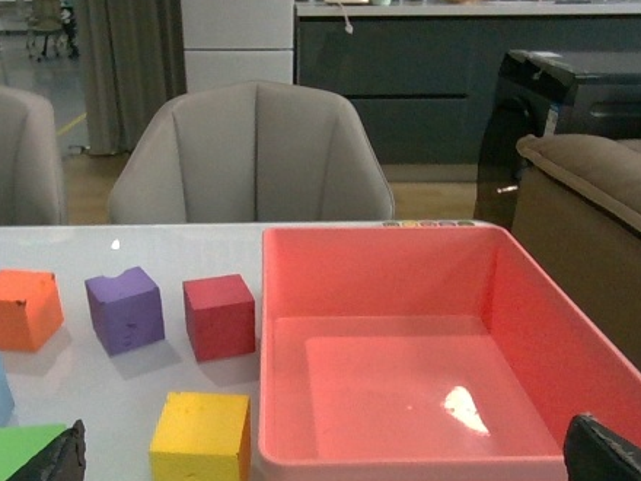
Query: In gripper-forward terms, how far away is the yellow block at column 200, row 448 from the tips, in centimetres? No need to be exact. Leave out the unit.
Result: 20
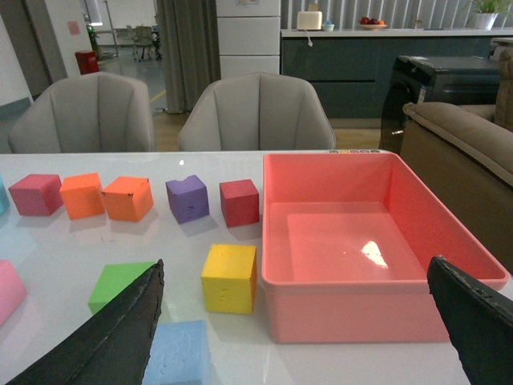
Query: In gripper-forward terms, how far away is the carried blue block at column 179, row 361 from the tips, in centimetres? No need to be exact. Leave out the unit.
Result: 10
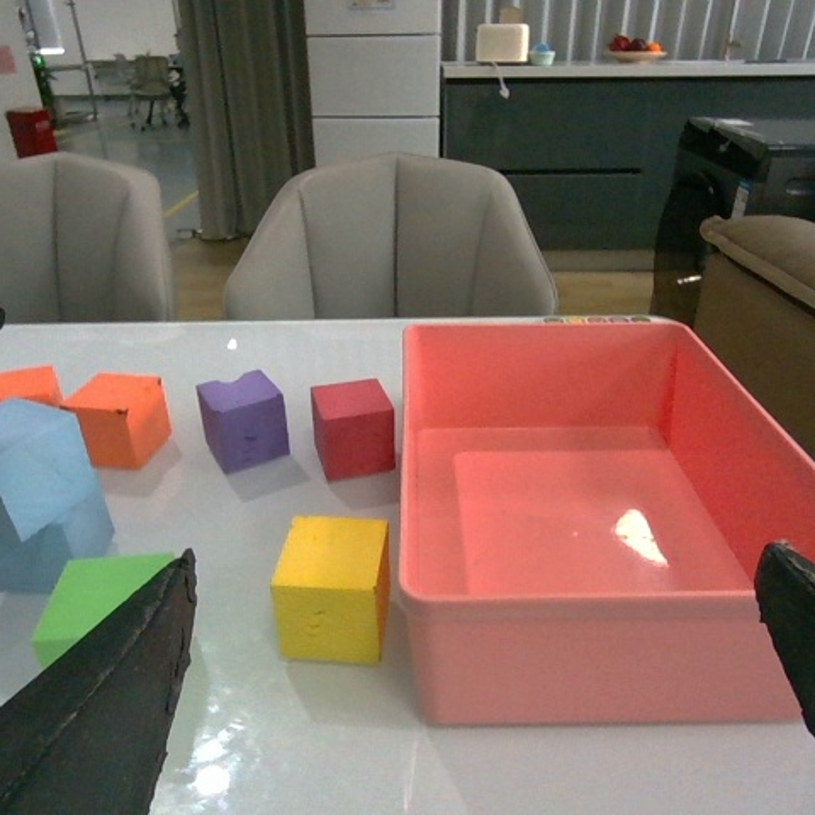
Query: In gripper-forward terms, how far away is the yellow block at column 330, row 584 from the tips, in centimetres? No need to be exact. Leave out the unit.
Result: 20
